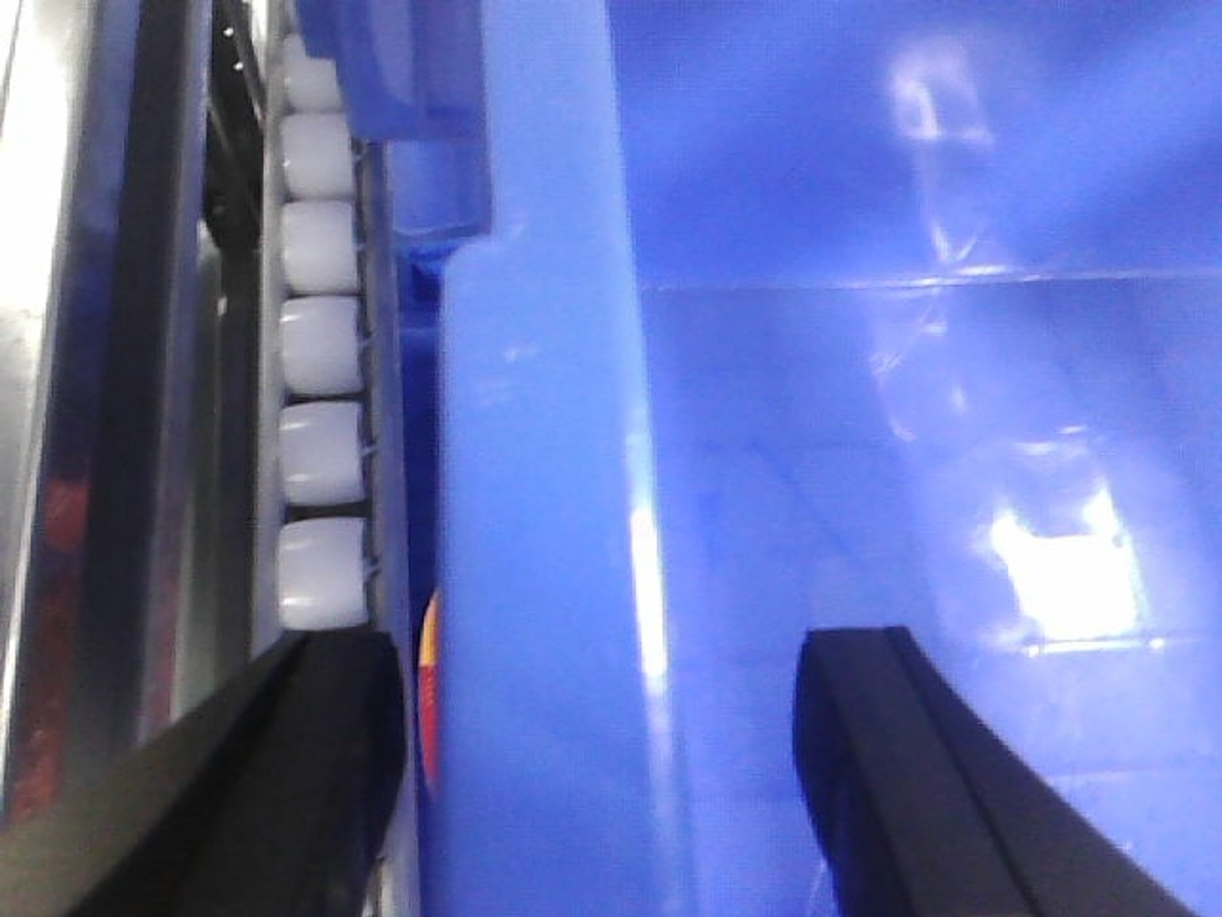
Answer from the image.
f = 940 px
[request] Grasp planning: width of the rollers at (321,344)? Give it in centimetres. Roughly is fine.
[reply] About 2 cm.
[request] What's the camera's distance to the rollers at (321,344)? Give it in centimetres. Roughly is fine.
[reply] About 29 cm.
